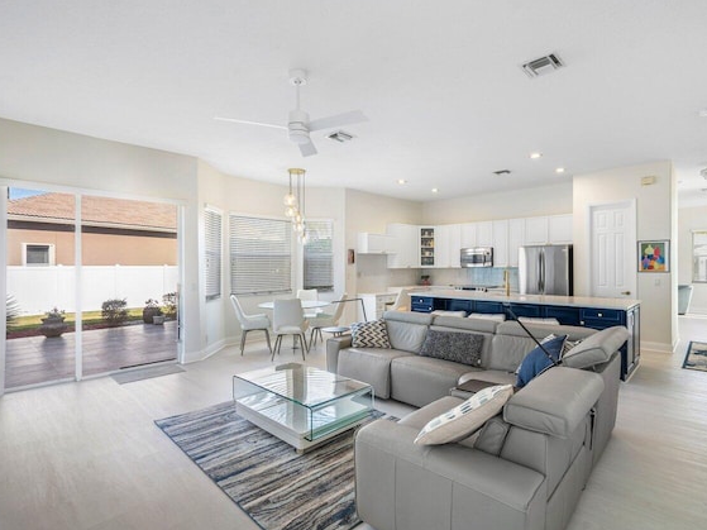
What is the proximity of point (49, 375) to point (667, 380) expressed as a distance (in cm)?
741

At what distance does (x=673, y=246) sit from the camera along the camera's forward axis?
5.45 m

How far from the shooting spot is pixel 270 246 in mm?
7211

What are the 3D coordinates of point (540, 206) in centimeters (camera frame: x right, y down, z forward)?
(381, -118, 731)

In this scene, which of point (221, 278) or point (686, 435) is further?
point (221, 278)

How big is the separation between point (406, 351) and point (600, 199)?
451 centimetres

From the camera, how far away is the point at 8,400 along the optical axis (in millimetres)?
4034

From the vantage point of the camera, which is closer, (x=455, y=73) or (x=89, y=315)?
(x=455, y=73)

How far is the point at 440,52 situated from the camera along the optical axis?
2.73 m

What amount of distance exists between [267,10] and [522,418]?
2.71 metres

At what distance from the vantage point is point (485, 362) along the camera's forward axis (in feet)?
11.3

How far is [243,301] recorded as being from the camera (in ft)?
22.4

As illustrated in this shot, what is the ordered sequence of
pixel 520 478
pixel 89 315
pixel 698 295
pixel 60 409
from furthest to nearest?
pixel 698 295, pixel 89 315, pixel 60 409, pixel 520 478

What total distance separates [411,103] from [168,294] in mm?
4666

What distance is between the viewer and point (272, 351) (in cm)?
582

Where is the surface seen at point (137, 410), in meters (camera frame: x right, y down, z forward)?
(-2.10, 1.42, 3.70)

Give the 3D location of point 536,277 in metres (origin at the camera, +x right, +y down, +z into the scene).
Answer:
(3.34, 0.23, 6.53)

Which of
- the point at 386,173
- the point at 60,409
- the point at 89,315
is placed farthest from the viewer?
the point at 386,173

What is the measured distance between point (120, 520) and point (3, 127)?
14.3 feet

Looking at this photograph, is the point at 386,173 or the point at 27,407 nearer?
the point at 27,407

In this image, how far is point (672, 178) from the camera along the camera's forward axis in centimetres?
537

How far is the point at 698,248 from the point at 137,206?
12789 mm

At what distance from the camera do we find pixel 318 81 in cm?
318
